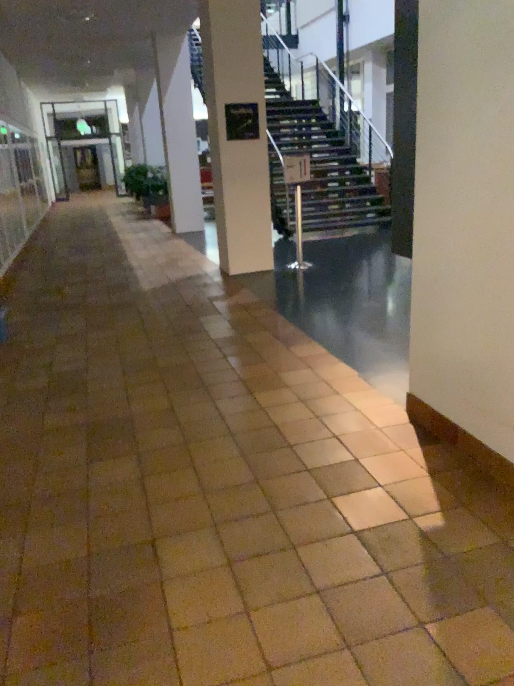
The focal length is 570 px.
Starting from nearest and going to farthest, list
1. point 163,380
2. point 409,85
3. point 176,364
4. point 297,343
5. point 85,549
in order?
point 85,549 < point 409,85 < point 163,380 < point 176,364 < point 297,343

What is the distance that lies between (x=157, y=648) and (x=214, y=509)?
0.73 m

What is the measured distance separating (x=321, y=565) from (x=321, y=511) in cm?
32

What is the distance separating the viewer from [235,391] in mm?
3641

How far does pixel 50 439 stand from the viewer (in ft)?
10.5

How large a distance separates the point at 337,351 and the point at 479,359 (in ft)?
5.73

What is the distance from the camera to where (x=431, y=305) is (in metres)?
2.89

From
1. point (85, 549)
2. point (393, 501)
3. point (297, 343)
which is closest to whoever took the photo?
point (85, 549)

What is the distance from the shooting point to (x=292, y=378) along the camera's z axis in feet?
12.5

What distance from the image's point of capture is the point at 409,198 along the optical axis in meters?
2.92

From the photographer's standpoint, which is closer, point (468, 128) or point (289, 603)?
point (289, 603)

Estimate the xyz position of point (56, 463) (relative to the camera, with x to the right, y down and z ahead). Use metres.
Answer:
(-1.02, 0.65, 2.92)

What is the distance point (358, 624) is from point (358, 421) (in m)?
1.44

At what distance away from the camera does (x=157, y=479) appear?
2.70 meters

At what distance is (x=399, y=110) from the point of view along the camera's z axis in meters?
2.91

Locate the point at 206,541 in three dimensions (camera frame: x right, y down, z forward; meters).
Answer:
(-0.20, 0.81, 2.25)

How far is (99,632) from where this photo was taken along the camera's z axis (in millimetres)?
1850

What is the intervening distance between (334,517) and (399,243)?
4.99ft

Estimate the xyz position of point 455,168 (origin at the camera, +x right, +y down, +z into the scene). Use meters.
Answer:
(0.87, -0.73, 2.51)

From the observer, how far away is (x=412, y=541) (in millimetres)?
2160

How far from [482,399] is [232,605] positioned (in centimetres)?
141

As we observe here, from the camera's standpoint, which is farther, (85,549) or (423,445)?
(423,445)

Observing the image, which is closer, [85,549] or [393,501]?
[85,549]
